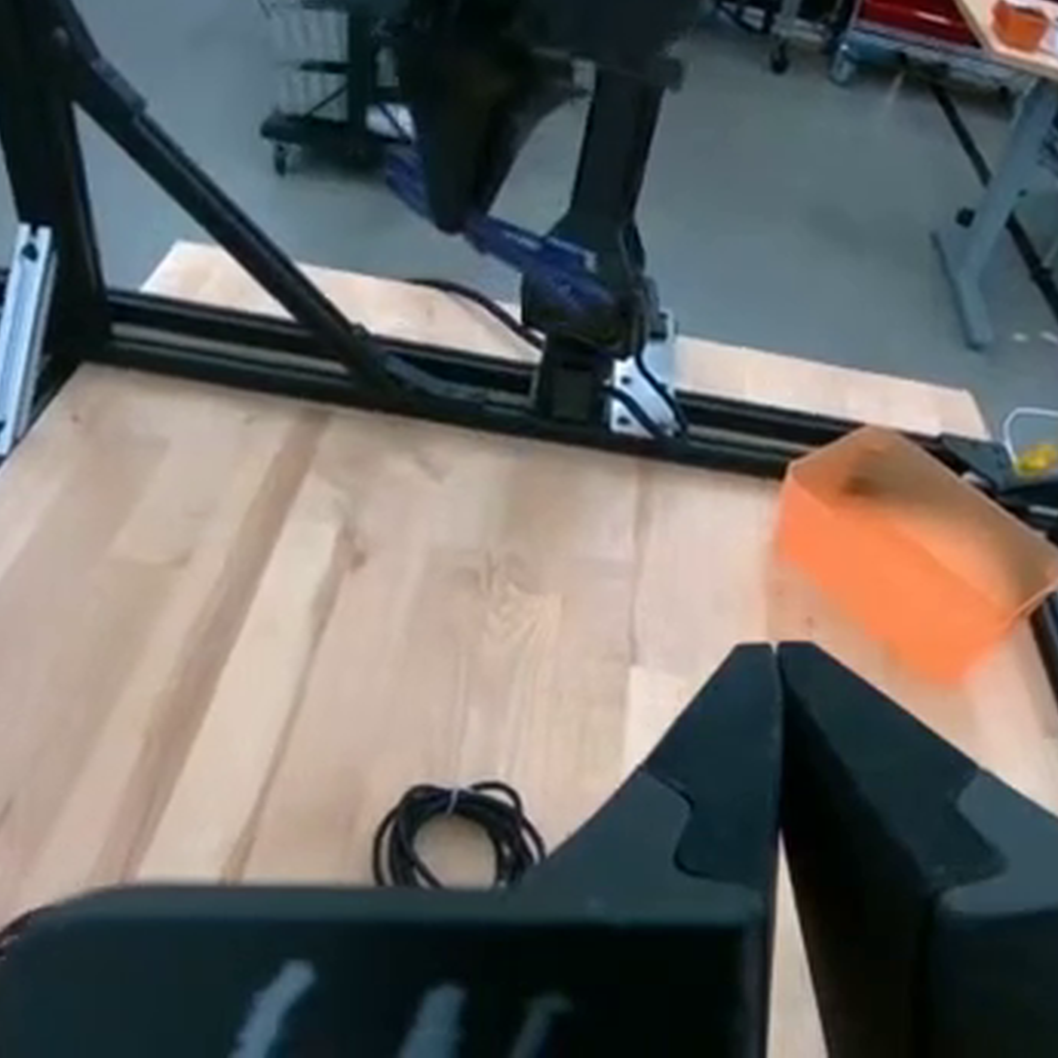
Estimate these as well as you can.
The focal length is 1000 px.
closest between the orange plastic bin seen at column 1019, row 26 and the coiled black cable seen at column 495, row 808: The coiled black cable.
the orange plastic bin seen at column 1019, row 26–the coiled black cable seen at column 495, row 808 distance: 2377 mm.
